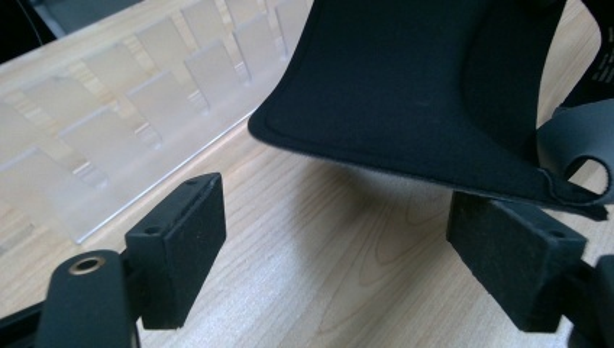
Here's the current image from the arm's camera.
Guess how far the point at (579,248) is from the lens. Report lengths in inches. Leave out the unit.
2.6

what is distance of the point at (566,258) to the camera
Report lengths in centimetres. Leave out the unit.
6.6

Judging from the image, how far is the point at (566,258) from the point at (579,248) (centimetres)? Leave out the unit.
0.3

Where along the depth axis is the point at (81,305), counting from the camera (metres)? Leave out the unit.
0.053

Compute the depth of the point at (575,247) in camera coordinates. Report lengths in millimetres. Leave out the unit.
65

